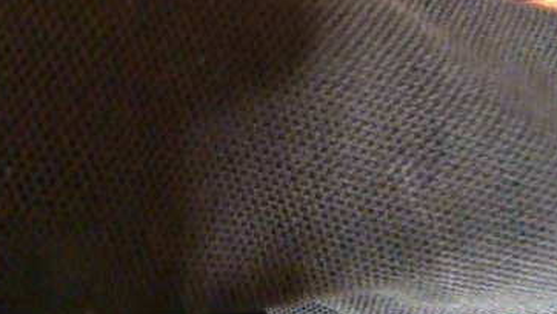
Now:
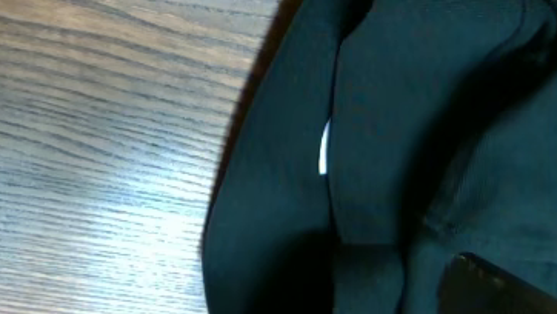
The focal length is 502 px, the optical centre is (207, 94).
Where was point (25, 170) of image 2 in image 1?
out of view
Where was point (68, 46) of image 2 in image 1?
out of view
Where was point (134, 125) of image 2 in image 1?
out of view
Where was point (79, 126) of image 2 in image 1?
out of view
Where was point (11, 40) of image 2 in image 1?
out of view
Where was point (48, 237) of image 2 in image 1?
out of view
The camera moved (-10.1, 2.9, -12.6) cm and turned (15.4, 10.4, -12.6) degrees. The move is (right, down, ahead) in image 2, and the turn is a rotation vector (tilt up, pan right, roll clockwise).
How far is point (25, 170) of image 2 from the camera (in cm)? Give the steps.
Same point in image 1: out of view, so can't triangulate
Depth by eye ≈ 19.3 cm
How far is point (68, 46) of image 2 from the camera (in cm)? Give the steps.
Same point in image 1: out of view, so can't triangulate
Depth by eye ≈ 17.7 cm
